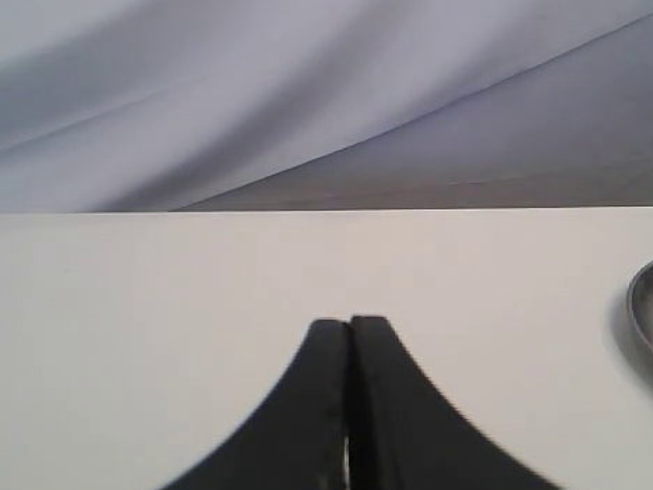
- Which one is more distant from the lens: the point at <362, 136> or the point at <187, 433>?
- the point at <362, 136>
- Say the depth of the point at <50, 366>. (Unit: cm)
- 49 cm
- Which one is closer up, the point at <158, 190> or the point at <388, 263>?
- the point at <388, 263>
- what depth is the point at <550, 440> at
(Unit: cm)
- 39 cm
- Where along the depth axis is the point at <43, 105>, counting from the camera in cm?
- 105 cm
